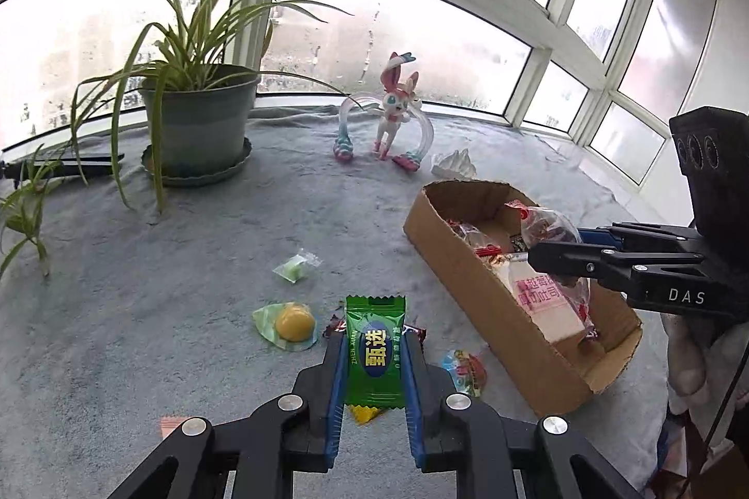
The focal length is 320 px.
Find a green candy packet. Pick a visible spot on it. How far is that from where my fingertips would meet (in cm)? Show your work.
Where the fingertips would meet: pixel (373, 342), depth ≈ 13.1 cm
Green candy packet: pixel (372, 318), depth ≈ 12.8 cm
Ahead = object depth - fingertip depth = 12.8 - 13.1 = -0.3 cm
Right of the fingertips ≈ 0.0 cm
Down from the fingertips ≈ -1.1 cm
Total distance = sqrt(ahead^2 + right^2 + down^2) = sqrt((-0.3)^2 + 0.0^2 + (-1.1)^2) = 1.1 cm
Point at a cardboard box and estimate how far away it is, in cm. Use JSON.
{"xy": [554, 381], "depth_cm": 20.3}
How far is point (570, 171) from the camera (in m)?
0.818
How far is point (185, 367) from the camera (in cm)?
18.5
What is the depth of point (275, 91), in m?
0.532
